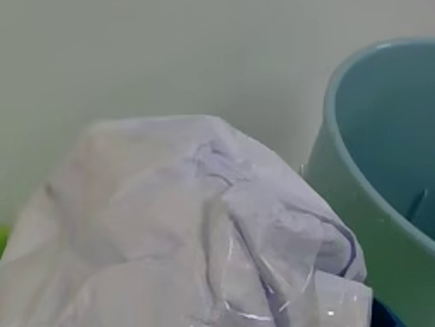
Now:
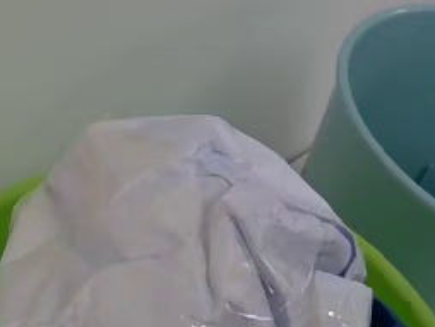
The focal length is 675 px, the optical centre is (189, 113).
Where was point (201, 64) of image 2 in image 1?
[191, 99]
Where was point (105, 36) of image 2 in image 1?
[93, 73]
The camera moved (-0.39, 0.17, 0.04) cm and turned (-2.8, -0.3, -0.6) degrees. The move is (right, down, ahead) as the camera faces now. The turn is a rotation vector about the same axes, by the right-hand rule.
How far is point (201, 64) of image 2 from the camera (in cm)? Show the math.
Same point in image 1: (191, 99)
Lens distortion: small
Corrected for the turn = (191, 99) rotated by (2.8, 0.3, 0.6) degrees = (195, 66)
Disparity in x = 195 - 201 = -6 px, too small to triangulate
Estimated depth ≈ 41.3 cm
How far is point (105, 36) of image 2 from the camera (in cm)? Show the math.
Same point in image 1: (93, 73)
Lens distortion: small
Corrected for the turn = (93, 73) rotated by (2.8, 0.3, 0.6) degrees = (97, 39)
Disparity in x = 97 - 105 = -8 px, too small to triangulate
Estimated depth ≈ 33.8 cm
